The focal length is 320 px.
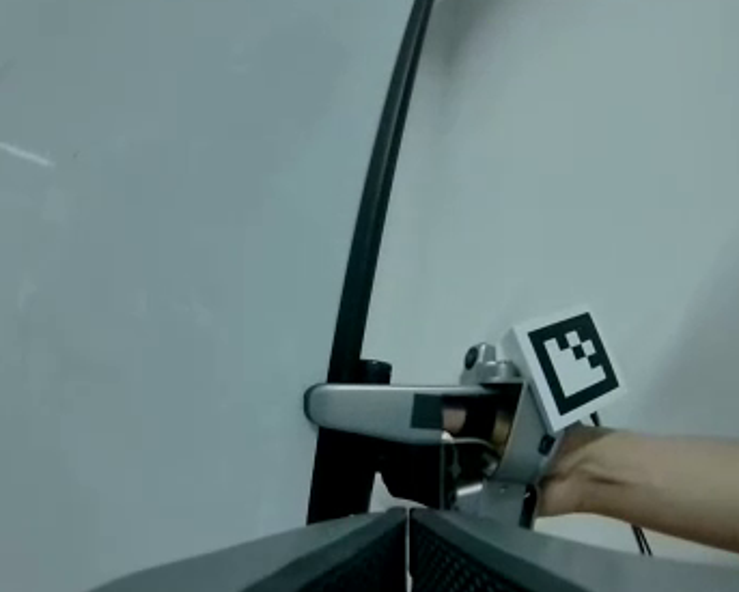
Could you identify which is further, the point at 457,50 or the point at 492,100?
the point at 457,50

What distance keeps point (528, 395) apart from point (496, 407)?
0.023m

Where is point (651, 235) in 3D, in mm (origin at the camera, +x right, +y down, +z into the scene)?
(531, -135, 494)

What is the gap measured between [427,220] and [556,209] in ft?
1.994

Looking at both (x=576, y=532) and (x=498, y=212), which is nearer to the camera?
(x=576, y=532)

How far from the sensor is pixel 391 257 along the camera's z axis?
125.7 cm

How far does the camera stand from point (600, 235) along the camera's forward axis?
0.601m

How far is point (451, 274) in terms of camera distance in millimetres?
1045

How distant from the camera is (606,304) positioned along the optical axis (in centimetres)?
54.9

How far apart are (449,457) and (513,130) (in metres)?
1.078

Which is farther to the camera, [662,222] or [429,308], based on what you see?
[429,308]

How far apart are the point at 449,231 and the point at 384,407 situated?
1024mm

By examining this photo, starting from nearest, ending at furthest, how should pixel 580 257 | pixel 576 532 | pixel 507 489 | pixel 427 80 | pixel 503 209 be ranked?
1. pixel 507 489
2. pixel 576 532
3. pixel 580 257
4. pixel 503 209
5. pixel 427 80

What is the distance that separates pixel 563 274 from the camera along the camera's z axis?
66.3 cm

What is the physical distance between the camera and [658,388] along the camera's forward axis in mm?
414

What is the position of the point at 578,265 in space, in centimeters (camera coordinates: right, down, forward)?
(45.4, -7.8, 63.4)

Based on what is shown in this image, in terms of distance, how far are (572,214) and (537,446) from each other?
0.709 metres

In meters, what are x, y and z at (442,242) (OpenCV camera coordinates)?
(0.257, -0.195, 1.141)

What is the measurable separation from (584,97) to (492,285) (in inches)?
22.85

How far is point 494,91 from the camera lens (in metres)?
1.098

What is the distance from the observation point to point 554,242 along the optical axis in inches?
27.87

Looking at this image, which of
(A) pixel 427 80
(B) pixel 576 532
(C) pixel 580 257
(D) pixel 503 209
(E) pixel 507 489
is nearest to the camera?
(E) pixel 507 489

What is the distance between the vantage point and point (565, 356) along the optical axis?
16.6 centimetres
